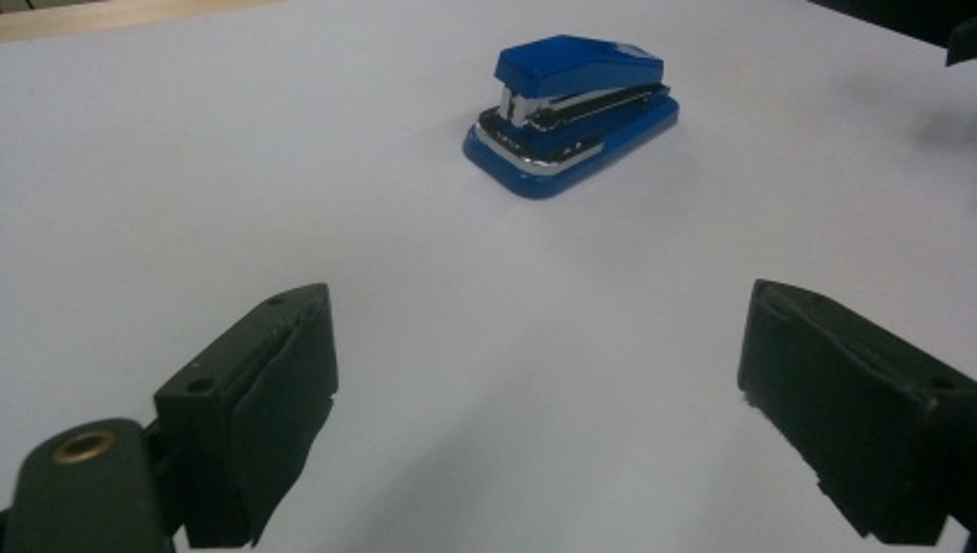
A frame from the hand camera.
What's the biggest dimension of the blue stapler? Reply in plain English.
The object referred to as the blue stapler is roughly 10.7cm long.

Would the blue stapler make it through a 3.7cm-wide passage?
Nope.

